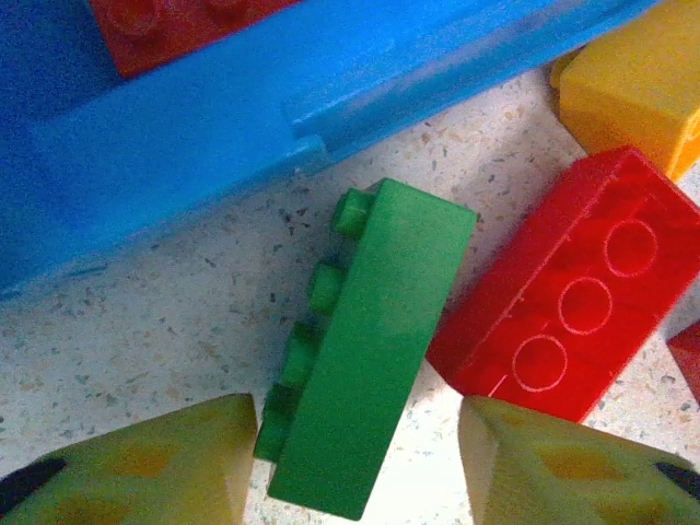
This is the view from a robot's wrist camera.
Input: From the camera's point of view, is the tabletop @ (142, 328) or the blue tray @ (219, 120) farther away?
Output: The tabletop
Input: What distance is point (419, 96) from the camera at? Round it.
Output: 7 cm
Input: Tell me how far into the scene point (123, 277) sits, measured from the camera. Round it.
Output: 10 cm
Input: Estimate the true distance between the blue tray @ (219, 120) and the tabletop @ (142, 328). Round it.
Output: 7 cm
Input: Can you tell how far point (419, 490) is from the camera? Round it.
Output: 12 cm
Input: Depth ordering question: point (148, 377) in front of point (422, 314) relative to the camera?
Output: No
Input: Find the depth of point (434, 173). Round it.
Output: 11 cm
